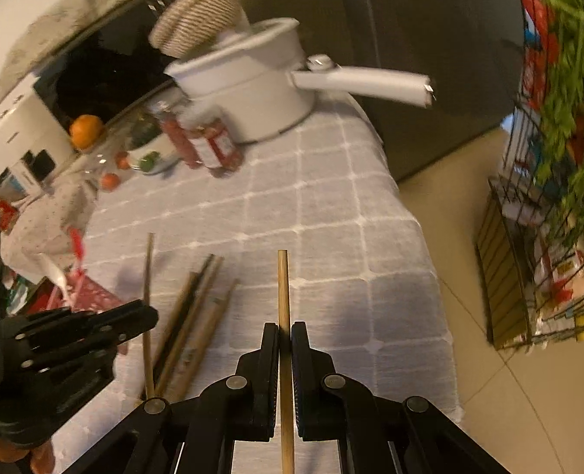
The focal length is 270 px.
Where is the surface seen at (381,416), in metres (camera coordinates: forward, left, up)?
(0.062, -0.027, -0.052)

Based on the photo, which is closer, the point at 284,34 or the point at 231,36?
the point at 284,34

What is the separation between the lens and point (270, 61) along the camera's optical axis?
1.064 feet

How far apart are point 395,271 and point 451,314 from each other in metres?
0.358

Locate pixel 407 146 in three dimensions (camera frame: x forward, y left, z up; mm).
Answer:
(618, -297, 238)

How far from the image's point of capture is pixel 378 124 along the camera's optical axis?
1.727 ft

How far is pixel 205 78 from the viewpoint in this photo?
12.70 inches

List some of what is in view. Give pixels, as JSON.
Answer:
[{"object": "chopstick", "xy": [285, 348]}]

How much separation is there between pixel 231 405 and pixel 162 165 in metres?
0.491

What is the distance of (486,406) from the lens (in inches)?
13.55

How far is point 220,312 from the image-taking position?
0.270 metres

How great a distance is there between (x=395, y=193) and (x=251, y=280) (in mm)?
199

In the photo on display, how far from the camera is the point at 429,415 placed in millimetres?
55

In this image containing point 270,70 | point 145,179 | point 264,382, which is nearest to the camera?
point 264,382

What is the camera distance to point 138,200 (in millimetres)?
449

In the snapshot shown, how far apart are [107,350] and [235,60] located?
0.363 metres

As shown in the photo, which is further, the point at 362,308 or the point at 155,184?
the point at 155,184

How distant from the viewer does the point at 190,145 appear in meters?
0.412
